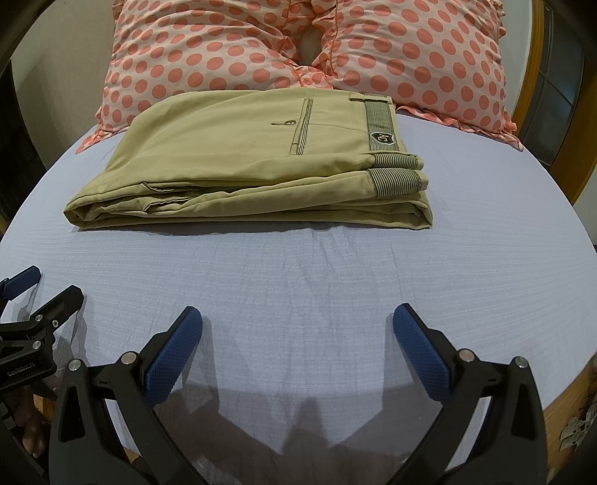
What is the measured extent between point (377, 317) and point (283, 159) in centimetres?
11.0

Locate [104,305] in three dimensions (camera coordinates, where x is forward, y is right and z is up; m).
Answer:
(0.111, -0.131, -0.042)

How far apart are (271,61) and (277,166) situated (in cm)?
31.6

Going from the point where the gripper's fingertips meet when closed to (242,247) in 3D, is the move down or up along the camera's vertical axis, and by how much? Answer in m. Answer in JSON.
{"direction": "up", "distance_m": 0.034}

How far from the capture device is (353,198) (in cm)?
13.3

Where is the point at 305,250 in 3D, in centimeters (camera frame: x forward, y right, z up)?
(13.9, 0.5, -0.4)

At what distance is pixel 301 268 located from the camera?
5.16 inches

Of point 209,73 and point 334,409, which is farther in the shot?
point 209,73

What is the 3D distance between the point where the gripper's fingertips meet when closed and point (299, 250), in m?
0.03

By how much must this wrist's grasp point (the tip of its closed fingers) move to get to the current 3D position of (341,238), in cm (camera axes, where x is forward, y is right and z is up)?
(1.4, 2.7, 4.0)

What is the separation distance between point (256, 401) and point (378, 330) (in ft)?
0.23

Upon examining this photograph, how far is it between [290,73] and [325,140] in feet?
0.80

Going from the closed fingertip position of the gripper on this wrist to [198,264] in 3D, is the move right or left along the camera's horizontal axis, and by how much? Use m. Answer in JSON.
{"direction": "left", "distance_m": 0.062}

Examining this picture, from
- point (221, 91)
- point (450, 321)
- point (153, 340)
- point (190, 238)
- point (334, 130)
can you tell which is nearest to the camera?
point (153, 340)

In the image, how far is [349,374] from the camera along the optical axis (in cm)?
9.5

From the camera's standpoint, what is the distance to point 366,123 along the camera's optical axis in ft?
0.70

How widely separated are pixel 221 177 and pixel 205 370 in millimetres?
111

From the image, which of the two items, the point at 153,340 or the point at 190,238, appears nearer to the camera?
the point at 153,340

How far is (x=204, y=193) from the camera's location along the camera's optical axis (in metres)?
0.14

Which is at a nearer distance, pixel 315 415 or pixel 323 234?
pixel 315 415

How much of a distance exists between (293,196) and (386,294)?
0.08m

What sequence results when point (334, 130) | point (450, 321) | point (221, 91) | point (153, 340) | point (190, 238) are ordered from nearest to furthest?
point (153, 340)
point (450, 321)
point (190, 238)
point (334, 130)
point (221, 91)

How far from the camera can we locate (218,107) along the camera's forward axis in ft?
0.76

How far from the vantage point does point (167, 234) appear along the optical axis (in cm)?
14.9

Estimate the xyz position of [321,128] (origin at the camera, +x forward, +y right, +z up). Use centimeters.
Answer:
(20.1, 2.4, 11.0)

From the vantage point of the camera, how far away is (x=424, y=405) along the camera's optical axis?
0.08m

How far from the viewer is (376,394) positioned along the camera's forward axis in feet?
0.29
